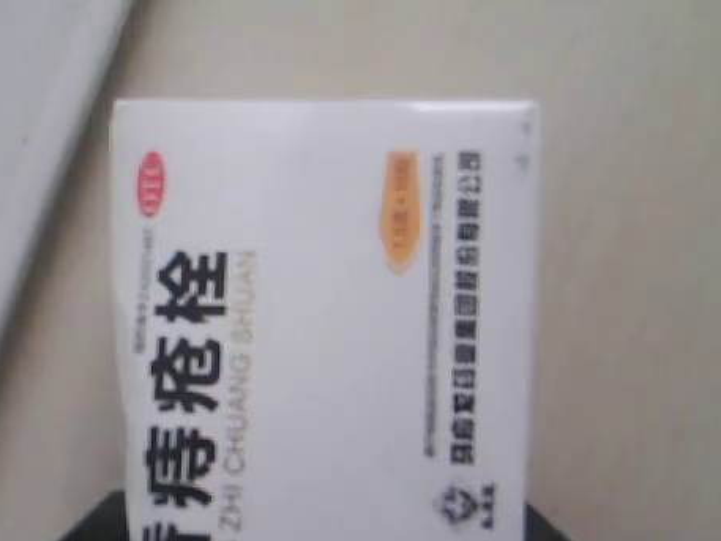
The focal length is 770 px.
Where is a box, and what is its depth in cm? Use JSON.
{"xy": [319, 363], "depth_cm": 8.7}
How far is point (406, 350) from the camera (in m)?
0.087
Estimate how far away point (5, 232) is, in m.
0.141
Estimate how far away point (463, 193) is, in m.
0.087
